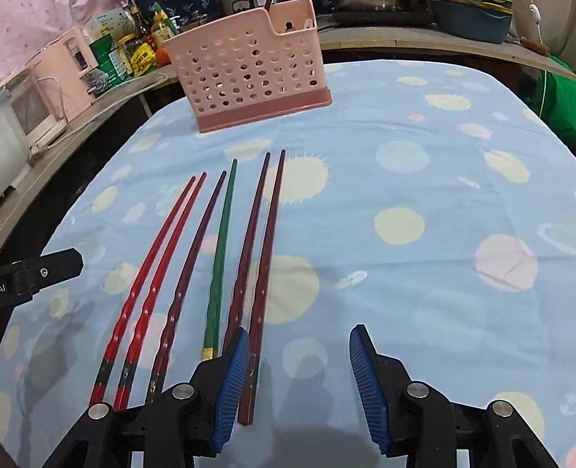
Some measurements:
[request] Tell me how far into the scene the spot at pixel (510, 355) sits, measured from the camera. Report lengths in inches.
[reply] 4.5
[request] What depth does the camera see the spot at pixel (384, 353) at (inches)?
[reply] 5.4
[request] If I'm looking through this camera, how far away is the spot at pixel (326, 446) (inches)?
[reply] 4.4
